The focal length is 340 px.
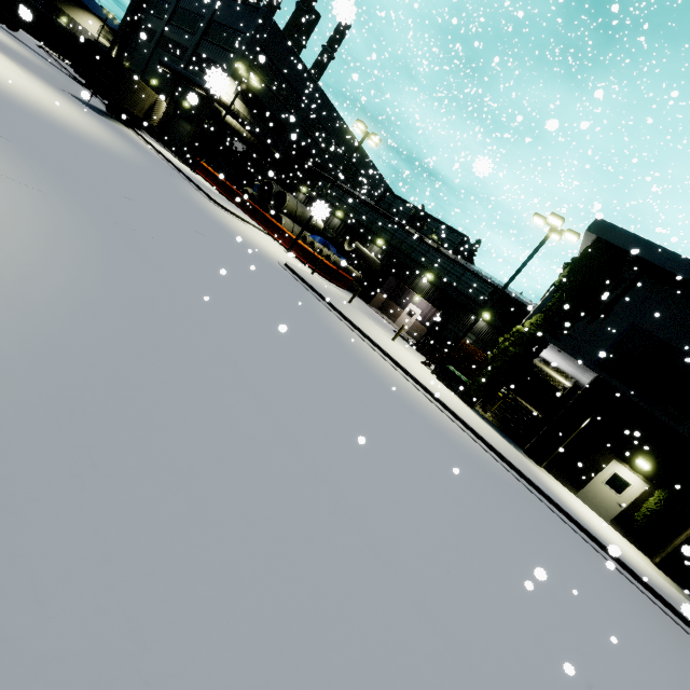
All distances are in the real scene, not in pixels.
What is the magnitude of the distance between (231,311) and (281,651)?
6896 mm

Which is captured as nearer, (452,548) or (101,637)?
(101,637)

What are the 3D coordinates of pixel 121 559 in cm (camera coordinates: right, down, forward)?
(-165, 158, 254)

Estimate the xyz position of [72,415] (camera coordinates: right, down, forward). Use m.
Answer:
(-2.58, 0.67, 3.27)

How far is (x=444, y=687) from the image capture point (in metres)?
3.38

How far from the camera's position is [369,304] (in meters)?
32.5

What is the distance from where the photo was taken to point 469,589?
5.01 meters

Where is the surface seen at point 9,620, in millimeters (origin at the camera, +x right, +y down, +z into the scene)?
(-1885, 1546, 1937)

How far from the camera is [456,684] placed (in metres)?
3.48

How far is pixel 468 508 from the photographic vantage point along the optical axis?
7488mm

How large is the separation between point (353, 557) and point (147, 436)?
270cm

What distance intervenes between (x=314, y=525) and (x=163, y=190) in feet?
56.2

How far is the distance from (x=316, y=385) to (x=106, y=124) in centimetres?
2615

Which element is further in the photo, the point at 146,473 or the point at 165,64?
the point at 165,64

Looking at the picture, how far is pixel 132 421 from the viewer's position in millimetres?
3662

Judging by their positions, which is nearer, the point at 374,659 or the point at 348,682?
the point at 348,682

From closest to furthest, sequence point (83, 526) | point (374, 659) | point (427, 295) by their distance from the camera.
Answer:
point (83, 526)
point (374, 659)
point (427, 295)

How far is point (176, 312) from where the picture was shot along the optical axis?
6453mm

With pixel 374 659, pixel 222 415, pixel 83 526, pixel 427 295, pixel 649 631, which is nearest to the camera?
pixel 83 526

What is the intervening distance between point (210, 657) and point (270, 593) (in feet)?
2.31

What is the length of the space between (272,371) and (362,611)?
440 centimetres

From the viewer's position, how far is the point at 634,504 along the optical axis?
14.9 metres

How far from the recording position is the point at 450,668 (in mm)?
3582
